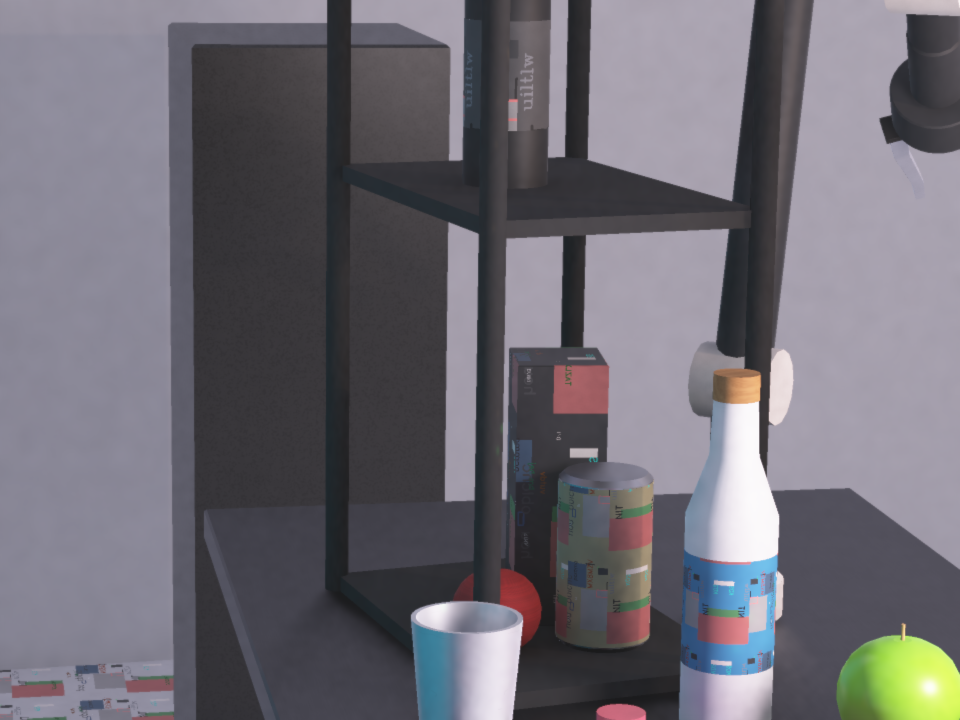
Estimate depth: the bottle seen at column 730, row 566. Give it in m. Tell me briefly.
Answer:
Estimated at 1.64 m.
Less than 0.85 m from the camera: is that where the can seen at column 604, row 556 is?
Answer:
no
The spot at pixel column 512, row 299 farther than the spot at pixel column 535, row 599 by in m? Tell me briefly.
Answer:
The spot at pixel column 512, row 299 is farther by 2.43 m.
